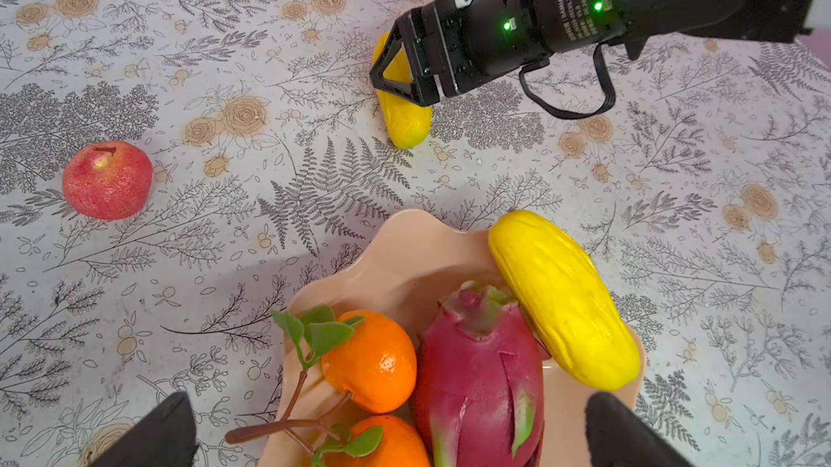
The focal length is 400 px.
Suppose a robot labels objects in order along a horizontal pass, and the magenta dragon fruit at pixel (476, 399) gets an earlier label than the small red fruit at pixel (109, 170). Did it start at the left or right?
Right
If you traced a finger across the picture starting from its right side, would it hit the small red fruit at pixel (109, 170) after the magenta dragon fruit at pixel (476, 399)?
Yes
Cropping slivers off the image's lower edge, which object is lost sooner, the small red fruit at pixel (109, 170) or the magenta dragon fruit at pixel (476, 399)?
The magenta dragon fruit
